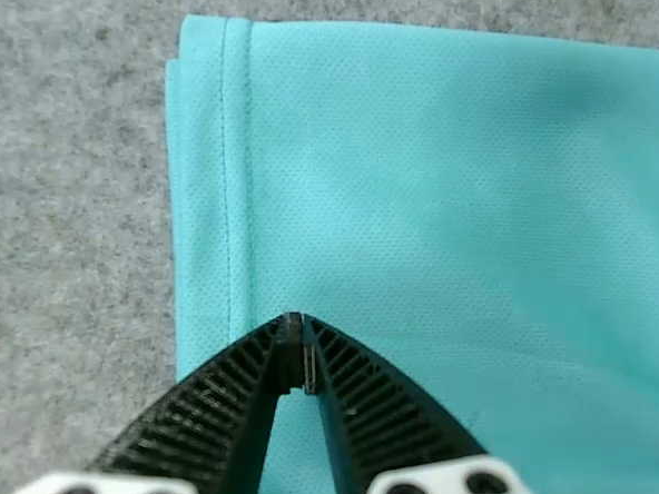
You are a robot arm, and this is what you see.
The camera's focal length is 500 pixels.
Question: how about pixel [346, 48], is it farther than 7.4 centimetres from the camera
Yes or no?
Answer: Yes.

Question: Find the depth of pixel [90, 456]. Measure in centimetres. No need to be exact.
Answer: 14 centimetres from the camera.

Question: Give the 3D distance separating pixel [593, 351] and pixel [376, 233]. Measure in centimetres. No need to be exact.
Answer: Approximately 7 centimetres.

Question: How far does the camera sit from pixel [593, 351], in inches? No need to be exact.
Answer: Roughly 6 inches.

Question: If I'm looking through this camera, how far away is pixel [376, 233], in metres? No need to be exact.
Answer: I'd say 0.15 metres.

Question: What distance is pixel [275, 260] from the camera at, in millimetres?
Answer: The camera is 147 millimetres from pixel [275, 260].

